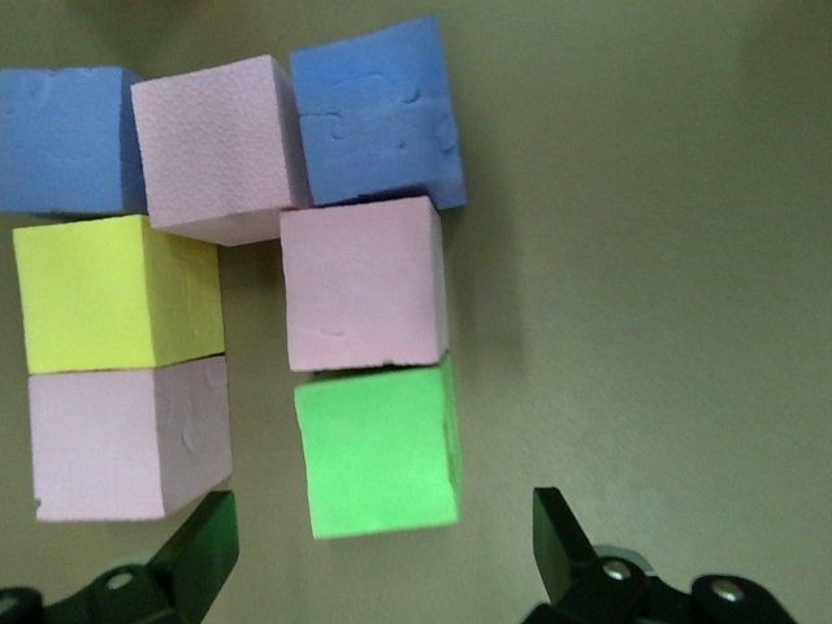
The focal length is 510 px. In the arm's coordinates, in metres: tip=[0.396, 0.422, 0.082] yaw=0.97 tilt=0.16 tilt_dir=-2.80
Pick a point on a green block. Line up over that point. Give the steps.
Green block: pixel (380, 432)
Going straight down, the gripper lands at: (400, 467)
Offset right in the image ≈ -0.008 m
Offset up in the image ≈ 0.013 m
Image right, in the arm's axes = (cos(yaw), sin(yaw)) = (cos(0.97), sin(0.97)) = (0.565, 0.825)
Image up, in the arm's axes = (-sin(yaw), cos(yaw)) = (-0.825, 0.565)
Move = offset right × image right + offset up × image up = -0.008 × (0.565, 0.825) + 0.013 × (-0.825, 0.565) = (-0.015, 0.001) m
Goal = tip + move = (0.396, 0.422) + (-0.015, 0.001) = (0.381, 0.423) m
Length of the move = √((-0.015)² + 0.001²) = 0.015 m
Lined up already (within 0.02 m)? 0.015 < 0.02, so yes
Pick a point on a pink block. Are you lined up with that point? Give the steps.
Pink block: pixel (362, 265)
Going straight down, the gripper lands at: (400, 467)
Offset right in the image ≈ -0.014 m
Offset up in the image ≈ 0.077 m
Image right, in the arm's axes = (cos(yaw), sin(yaw)) = (cos(0.97), sin(0.97)) = (0.565, 0.825)
Image up, in the arm's axes = (-sin(yaw), cos(yaw)) = (-0.825, 0.565)
Move = offset right × image right + offset up × image up = -0.014 × (0.565, 0.825) + 0.077 × (-0.825, 0.565) = (-0.071, 0.032) m
Goal = tip + move = (0.396, 0.422) + (-0.071, 0.032) = (0.325, 0.454) m
Length of the move = √((-0.071)² + 0.032²) = 0.078 m
Lined up (within 0.02 m)? 0.078 ≥ 0.02, so no
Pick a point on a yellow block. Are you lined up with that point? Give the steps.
Yellow block: pixel (120, 293)
Going straight down, the gripper lands at: (400, 467)
Offset right in the image ≈ -0.117 m
Offset up in the image ≈ 0.068 m
Image right, in the arm's axes = (cos(yaw), sin(yaw)) = (cos(0.97), sin(0.97)) = (0.565, 0.825)
Image up, in the arm's axes = (-sin(yaw), cos(yaw)) = (-0.825, 0.565)
Move = offset right × image right + offset up × image up = -0.117 × (0.565, 0.825) + 0.068 × (-0.825, 0.565) = (-0.122, -0.058) m
Goal = tip + move = (0.396, 0.422) + (-0.122, -0.058) = (0.274, 0.364) m
Length of the move = √((-0.122)² + (-0.058)²) = 0.135 m
Lined up (within 0.02 m)? 0.135 ≥ 0.02, so no
